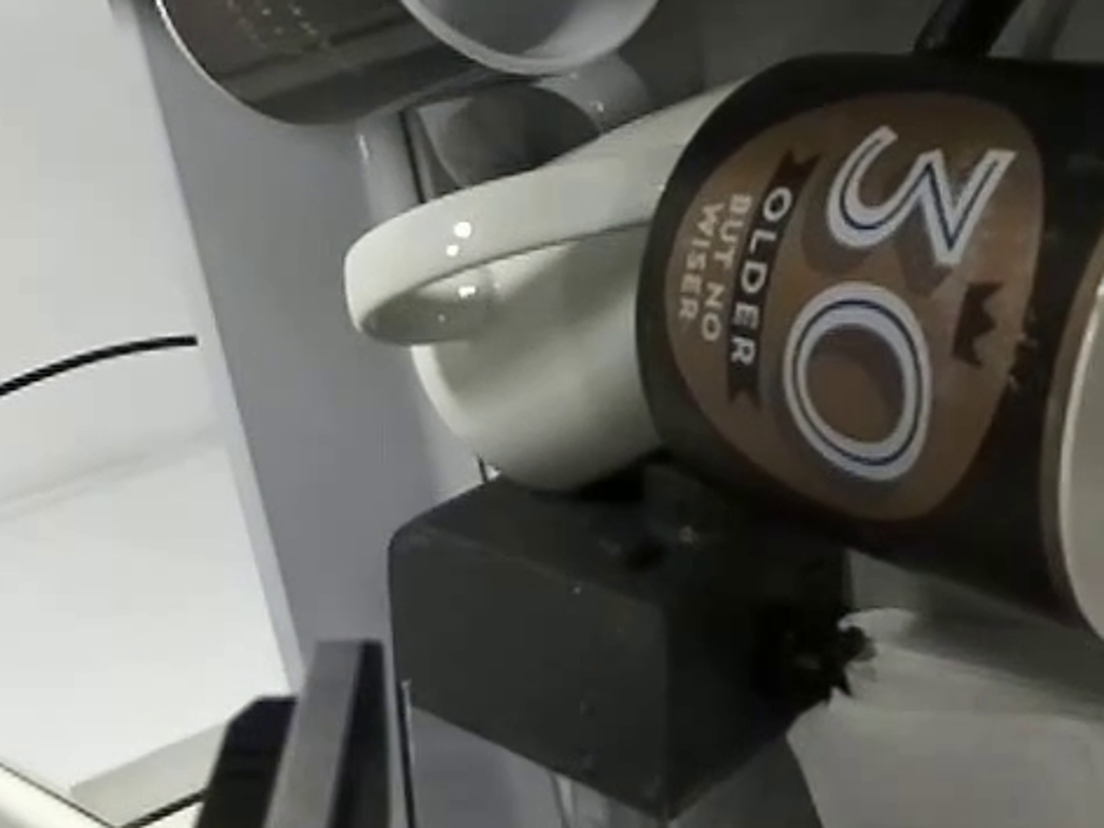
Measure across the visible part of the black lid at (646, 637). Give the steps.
True size ≈ 10.1 cm
Endpoints: (407, 525), (802, 710)
Apparent size = √((802 − 407)² + (710 − 525)²) = 436 px
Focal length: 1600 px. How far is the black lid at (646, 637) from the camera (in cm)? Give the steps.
Depth = focal length × true size / apparent size = 1600 × 10.1 / 436 = 37.1 cm
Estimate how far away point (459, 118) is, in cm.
41.2
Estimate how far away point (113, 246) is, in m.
1.087
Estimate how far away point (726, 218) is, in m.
0.266
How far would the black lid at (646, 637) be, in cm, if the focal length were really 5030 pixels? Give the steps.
Depth = focal length × true size / apparent size = 5030 × 10.1 / 436 = 116.5 cm
